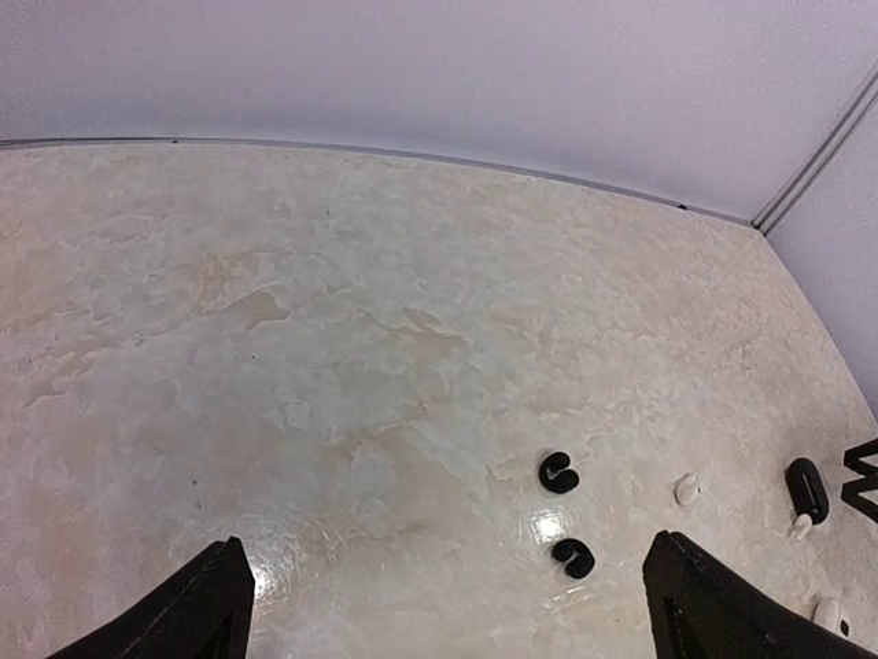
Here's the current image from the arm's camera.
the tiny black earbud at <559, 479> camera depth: 28 cm
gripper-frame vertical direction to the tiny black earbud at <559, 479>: down
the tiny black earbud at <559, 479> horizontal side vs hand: right
